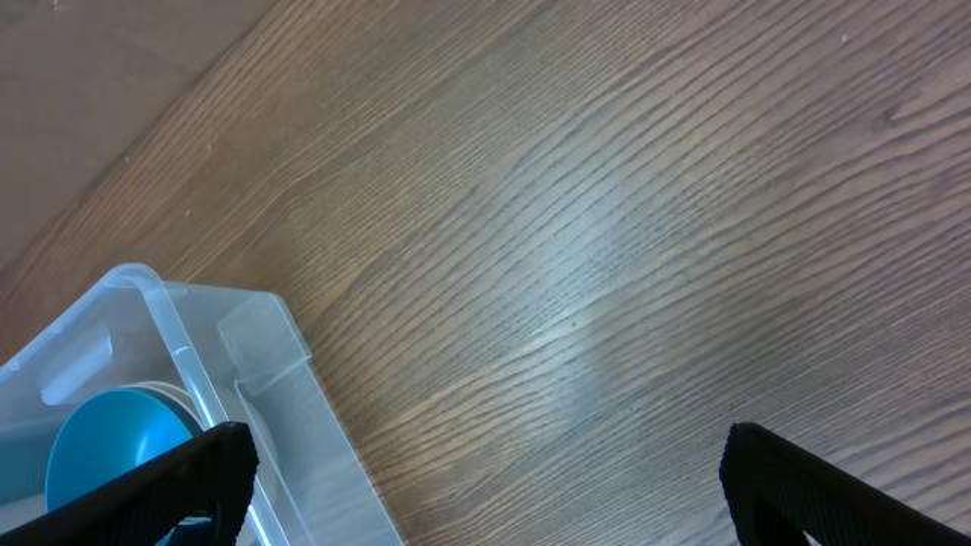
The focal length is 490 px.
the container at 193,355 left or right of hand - Left.
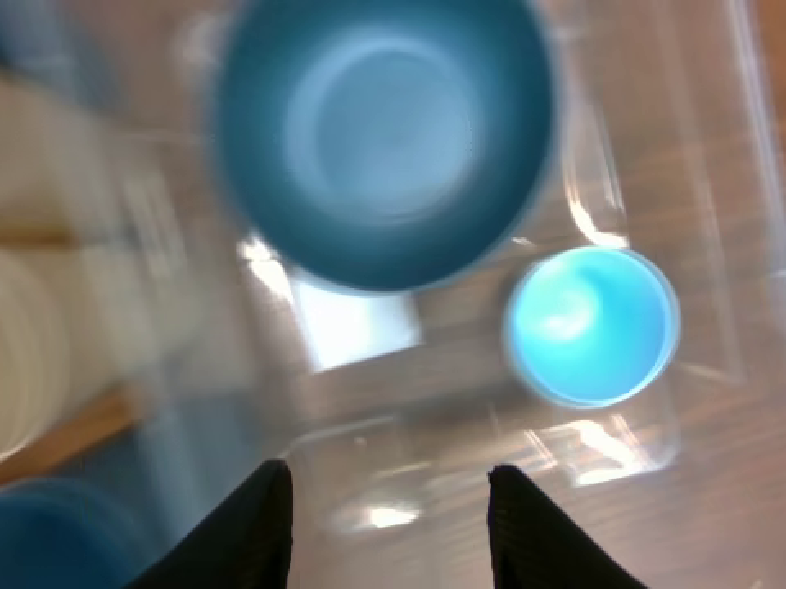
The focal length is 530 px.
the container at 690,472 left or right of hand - Right.
